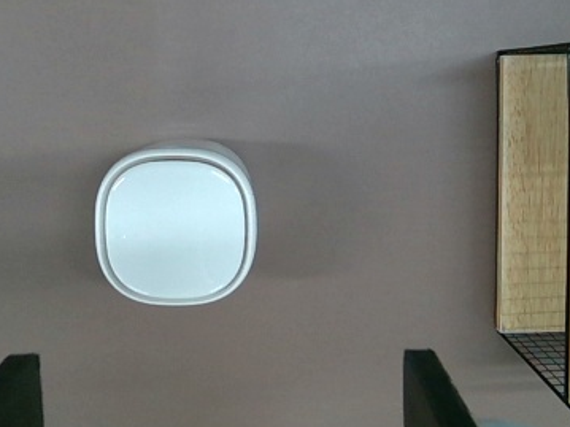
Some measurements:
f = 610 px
Input: If the goal is to move the gripper away from the trash can at (x=175, y=224), is the correct sideways direction left or right?
Output: Right.
Input: If the gripper were moved 69cm forward, would its fingertips pass beyond the trash can at (x=175, y=224)? Return a boolean.
Output: True
